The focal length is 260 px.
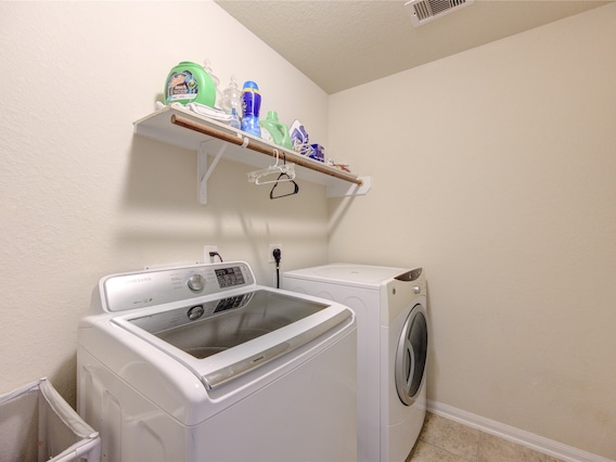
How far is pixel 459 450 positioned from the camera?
1554mm

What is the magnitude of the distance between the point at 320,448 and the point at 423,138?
1949mm

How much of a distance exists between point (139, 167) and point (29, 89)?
38 cm

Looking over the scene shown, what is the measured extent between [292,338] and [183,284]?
580 mm

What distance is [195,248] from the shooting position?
1363 mm

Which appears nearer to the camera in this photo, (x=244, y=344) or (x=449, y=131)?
(x=244, y=344)

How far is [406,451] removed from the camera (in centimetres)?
144

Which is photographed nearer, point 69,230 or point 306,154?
point 69,230

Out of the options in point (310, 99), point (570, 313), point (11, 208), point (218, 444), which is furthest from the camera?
point (310, 99)

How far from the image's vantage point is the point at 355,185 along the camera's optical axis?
2.24 meters

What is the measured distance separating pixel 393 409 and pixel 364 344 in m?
0.35

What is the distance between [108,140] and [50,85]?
22cm

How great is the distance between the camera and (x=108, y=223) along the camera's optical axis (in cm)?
106

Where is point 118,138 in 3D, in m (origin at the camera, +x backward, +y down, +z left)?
(-1.09, -0.38, 0.77)

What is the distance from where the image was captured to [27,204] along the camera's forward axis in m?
0.88

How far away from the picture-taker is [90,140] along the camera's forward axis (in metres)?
1.01

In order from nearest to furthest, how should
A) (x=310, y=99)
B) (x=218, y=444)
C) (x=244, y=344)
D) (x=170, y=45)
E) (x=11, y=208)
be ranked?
(x=218, y=444)
(x=244, y=344)
(x=11, y=208)
(x=170, y=45)
(x=310, y=99)

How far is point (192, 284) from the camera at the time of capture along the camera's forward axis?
1118 millimetres

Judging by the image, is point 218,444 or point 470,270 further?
point 470,270

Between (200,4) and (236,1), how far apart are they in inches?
7.9

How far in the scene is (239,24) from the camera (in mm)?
1598

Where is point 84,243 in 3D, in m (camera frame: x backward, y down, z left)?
(-1.00, 0.05, 0.83)

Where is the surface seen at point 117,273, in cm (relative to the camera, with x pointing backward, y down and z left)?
(-103, 16, 73)
